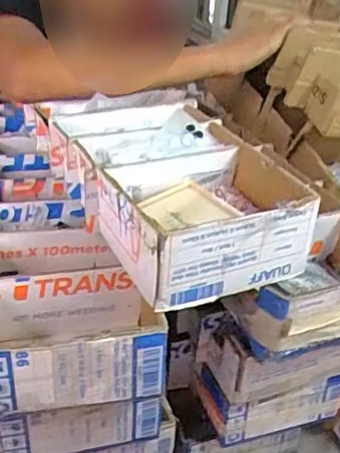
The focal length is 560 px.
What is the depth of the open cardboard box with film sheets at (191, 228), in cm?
56.9
